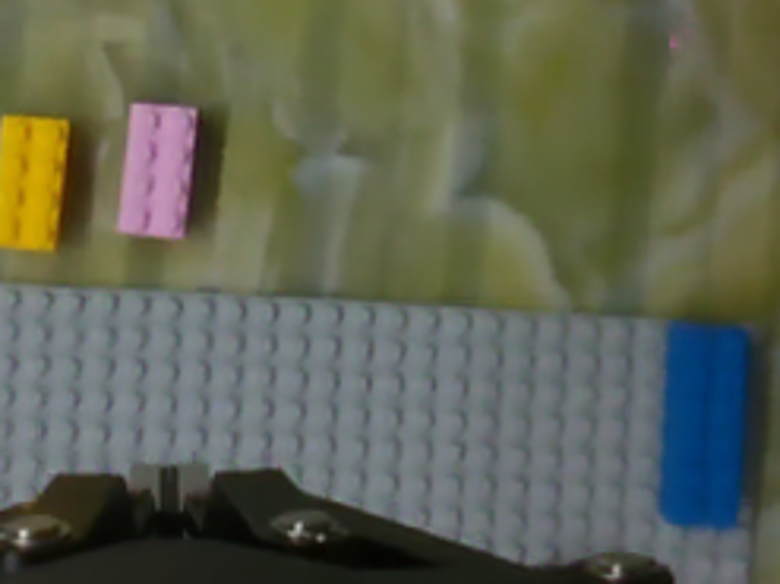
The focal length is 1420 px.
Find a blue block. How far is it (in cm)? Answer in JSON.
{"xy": [705, 421], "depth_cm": 34.5}
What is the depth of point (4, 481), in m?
0.350
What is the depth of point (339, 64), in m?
0.356
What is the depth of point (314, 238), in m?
0.355
